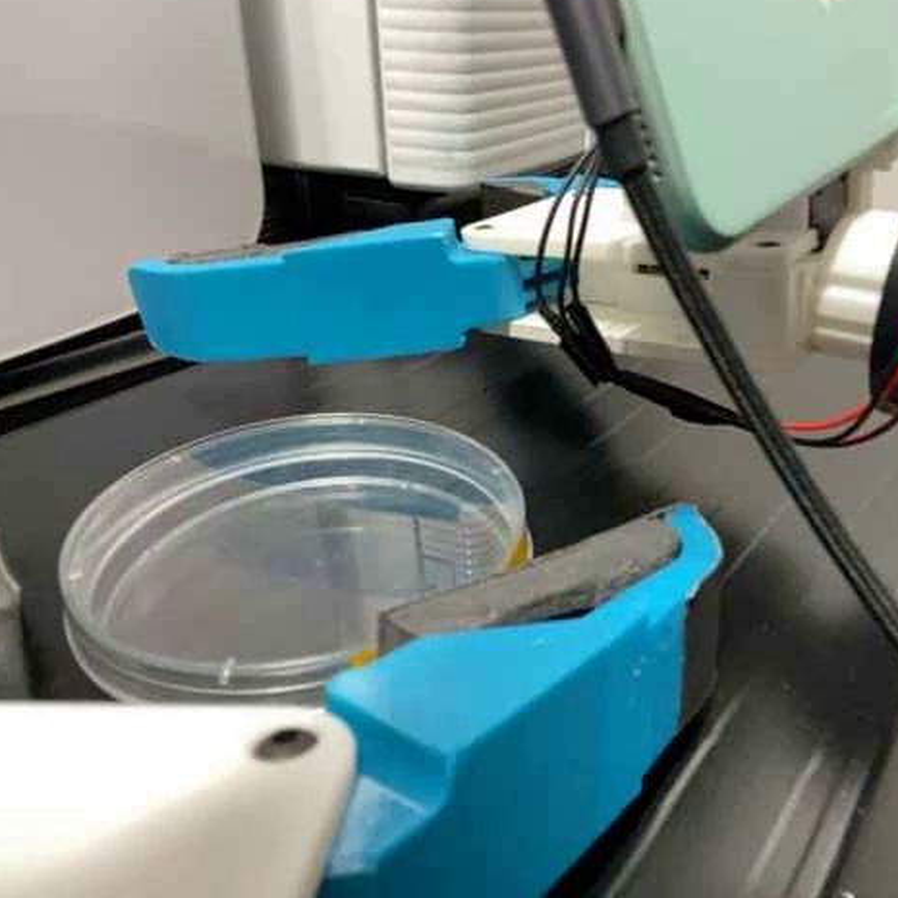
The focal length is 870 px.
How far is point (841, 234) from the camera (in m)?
0.19
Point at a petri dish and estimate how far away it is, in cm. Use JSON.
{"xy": [290, 553], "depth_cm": 18.8}
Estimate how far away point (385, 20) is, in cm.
34.0
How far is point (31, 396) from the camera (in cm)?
27.9
